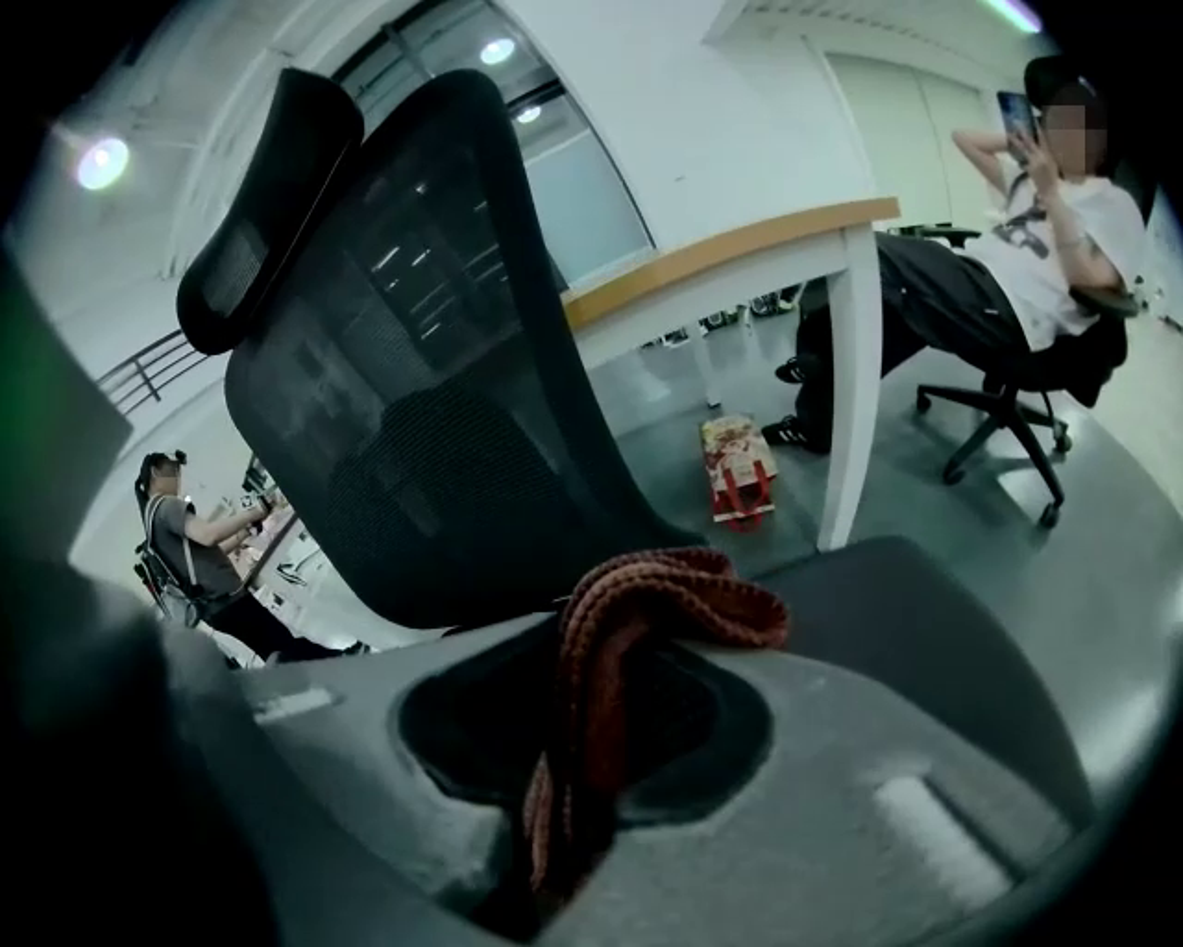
range to the red knitted cloth (inches): 3.1
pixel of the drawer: No drawer in view.
camera-to-red bag distance (inches): 30.9
